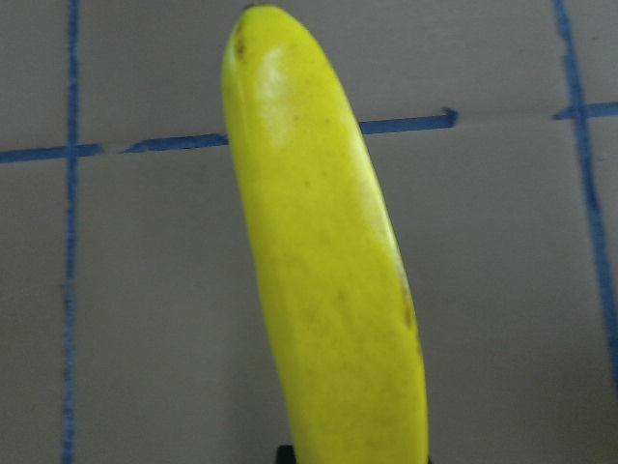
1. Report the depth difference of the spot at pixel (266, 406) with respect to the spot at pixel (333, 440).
by 0.19m
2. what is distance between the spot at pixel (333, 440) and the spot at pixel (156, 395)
Roughly 0.25m.
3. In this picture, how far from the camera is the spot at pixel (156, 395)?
The spot at pixel (156, 395) sits about 0.34m away.
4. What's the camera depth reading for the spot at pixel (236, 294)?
Looks like 0.34m.
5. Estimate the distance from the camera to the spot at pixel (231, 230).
Maybe 0.35m.
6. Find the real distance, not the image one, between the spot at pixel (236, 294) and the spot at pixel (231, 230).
Approximately 0.05m.
